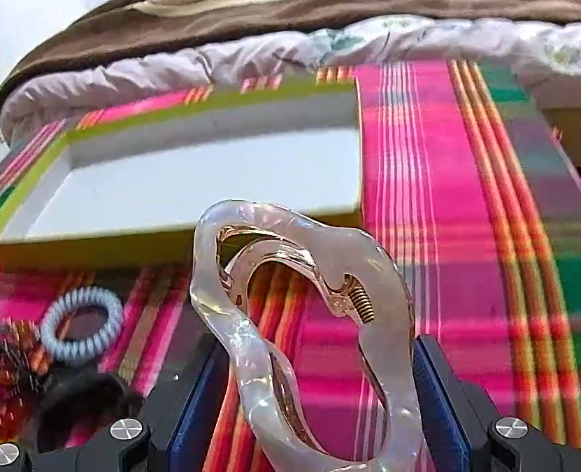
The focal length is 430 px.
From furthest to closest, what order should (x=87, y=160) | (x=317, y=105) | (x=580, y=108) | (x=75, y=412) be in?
1. (x=580, y=108)
2. (x=87, y=160)
3. (x=317, y=105)
4. (x=75, y=412)

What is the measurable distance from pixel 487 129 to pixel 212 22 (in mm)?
686

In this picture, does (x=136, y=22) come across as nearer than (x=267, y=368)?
No

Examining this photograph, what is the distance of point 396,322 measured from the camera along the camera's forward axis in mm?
102

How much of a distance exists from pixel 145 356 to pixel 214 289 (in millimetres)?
116

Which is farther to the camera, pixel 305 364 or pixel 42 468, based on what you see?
pixel 305 364

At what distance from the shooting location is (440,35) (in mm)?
571

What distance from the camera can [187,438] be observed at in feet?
0.24

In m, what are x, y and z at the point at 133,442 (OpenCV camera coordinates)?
(-0.029, 0.037, 0.069)

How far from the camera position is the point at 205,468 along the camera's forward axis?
0.16 metres

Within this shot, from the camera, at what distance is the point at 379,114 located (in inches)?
12.87

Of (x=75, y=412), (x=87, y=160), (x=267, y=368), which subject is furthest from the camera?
(x=87, y=160)

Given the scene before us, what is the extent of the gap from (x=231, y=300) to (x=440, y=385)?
5.9cm

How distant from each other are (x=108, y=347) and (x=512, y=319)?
0.672 ft

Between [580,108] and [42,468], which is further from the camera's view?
[580,108]

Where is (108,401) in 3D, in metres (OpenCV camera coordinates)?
(-0.085, 0.076, 0.177)

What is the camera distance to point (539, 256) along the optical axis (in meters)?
0.20

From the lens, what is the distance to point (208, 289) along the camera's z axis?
0.12 meters

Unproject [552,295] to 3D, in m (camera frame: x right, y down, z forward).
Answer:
(0.126, 0.029, 0.179)

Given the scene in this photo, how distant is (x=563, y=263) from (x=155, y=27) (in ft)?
3.05

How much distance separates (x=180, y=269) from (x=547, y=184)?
0.757 feet

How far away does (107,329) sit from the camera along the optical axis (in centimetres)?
21.3

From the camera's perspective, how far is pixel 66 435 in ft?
0.58
